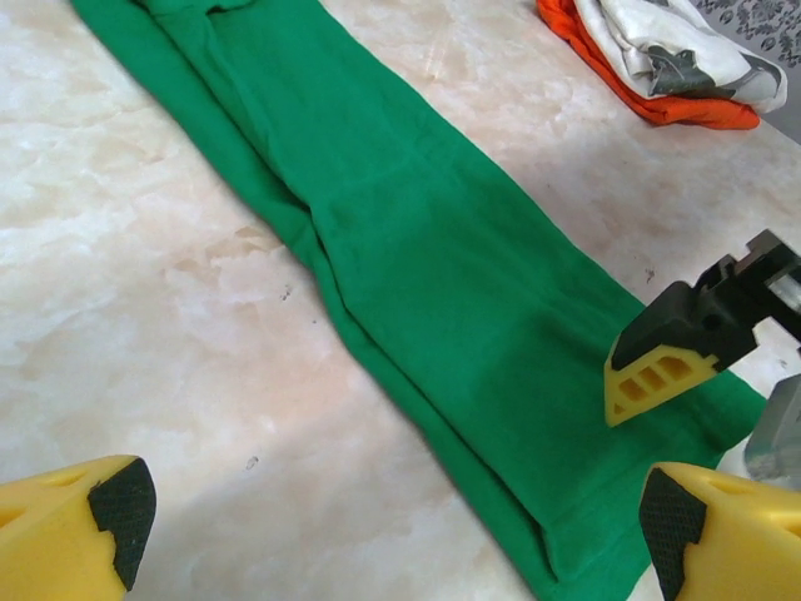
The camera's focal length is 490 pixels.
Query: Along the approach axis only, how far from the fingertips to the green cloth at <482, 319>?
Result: 0.163 m
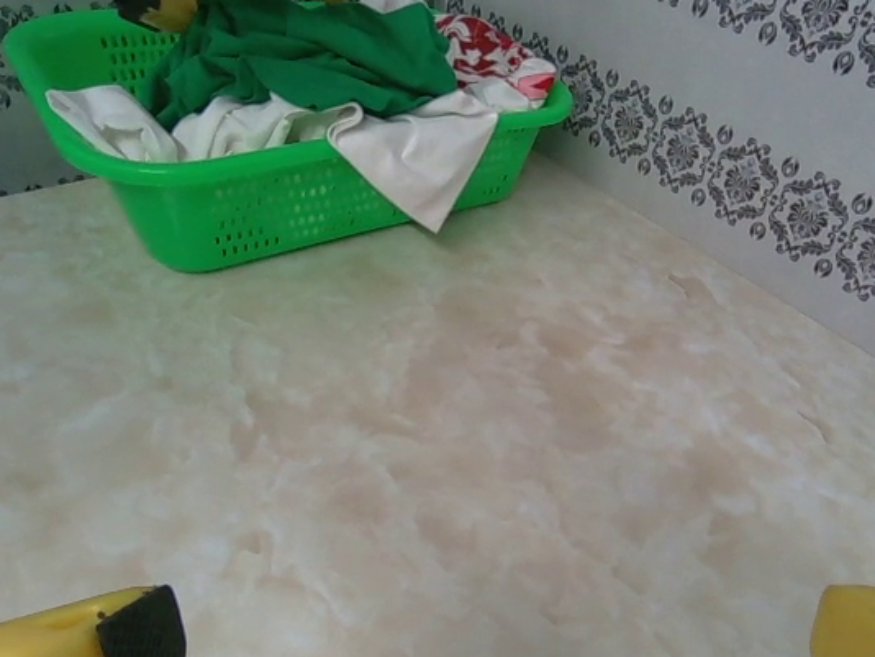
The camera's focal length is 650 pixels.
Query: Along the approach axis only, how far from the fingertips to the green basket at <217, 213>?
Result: 0.337 m
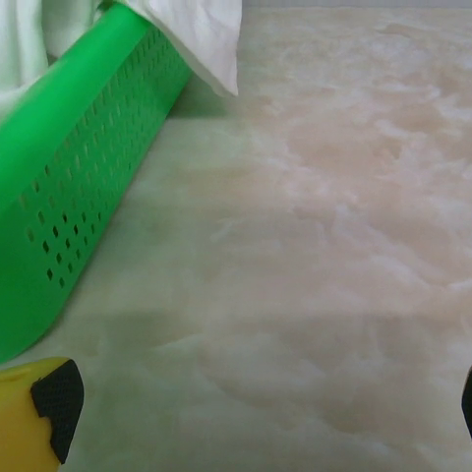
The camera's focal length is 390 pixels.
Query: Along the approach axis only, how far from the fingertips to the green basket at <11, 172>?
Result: 0.018 m
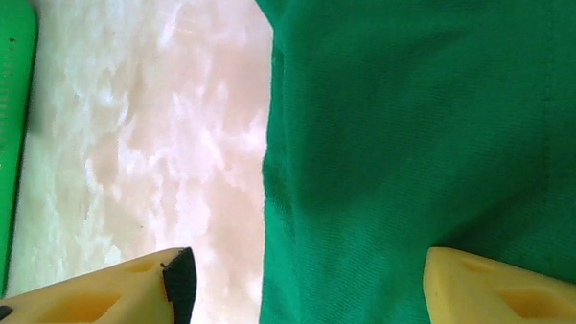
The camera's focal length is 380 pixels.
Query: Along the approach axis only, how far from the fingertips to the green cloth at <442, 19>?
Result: 0.032 m
